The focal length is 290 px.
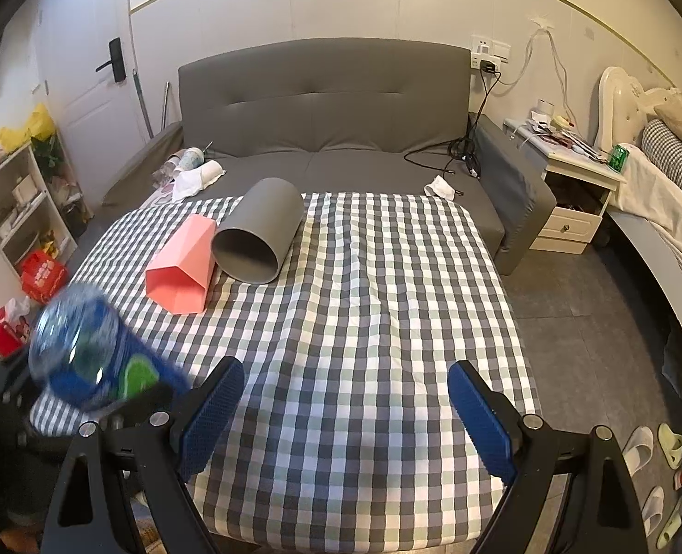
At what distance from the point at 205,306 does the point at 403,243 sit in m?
0.22

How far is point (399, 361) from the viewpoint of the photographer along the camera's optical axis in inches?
8.38

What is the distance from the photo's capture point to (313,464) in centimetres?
16.1

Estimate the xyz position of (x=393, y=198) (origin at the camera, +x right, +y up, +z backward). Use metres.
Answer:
(0.070, 0.106, -0.369)

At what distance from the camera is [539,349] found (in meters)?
0.73

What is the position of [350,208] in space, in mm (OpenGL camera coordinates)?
(12, 86, -353)

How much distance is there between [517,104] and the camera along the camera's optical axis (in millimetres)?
892

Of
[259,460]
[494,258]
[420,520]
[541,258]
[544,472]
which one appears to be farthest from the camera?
[541,258]

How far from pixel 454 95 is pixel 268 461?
1.14 metres

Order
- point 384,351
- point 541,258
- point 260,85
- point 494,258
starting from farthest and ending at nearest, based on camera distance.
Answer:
point 541,258 → point 260,85 → point 494,258 → point 384,351

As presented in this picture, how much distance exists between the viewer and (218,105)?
0.91 m

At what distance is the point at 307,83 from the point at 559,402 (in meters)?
1.35

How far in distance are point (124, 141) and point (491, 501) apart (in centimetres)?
184.5

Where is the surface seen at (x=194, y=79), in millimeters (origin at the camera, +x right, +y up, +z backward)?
(-596, 802, -837)

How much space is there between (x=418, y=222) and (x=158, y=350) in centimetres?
32.2

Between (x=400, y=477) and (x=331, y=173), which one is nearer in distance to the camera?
(x=400, y=477)

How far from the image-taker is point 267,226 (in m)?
0.24

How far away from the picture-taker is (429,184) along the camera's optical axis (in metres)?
0.80

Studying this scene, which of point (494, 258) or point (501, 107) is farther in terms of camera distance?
point (501, 107)

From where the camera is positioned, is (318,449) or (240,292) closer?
(318,449)

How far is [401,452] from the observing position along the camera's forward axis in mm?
165

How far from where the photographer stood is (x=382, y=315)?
0.24 metres

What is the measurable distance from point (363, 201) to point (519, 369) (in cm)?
27.1
